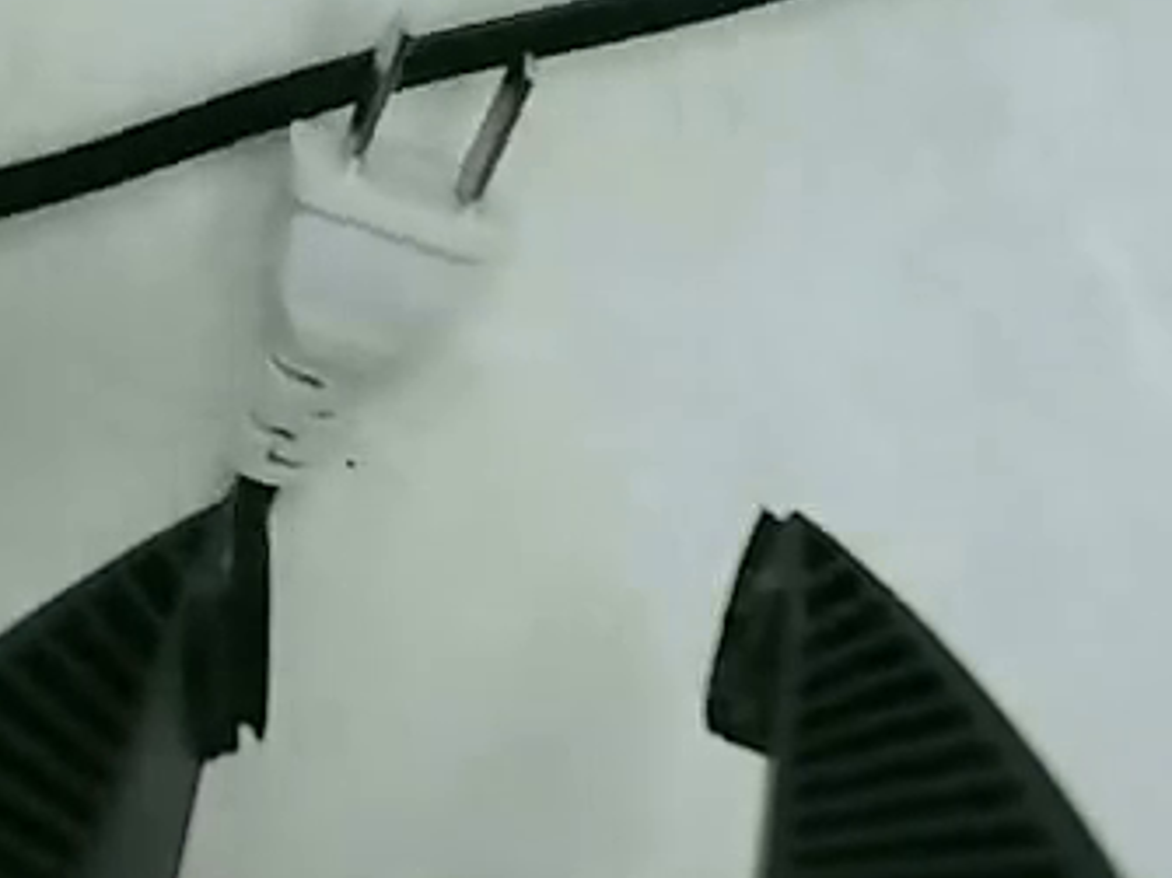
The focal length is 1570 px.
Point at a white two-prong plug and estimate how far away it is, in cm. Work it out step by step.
Position in the image: (397, 232)
Opposite edges: (282, 248), (479, 282)
Size in the image = sqrt((479 - 282)^2 + (282 - 248)^2) = 200 px
Actual size ≈ 2.1 cm
Depth = focal length * actual size / size in the image = 1570 * 2.1 / 200 = 16.5 cm
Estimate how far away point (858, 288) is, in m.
0.164
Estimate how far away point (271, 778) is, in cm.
19.0
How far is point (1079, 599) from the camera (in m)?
0.173
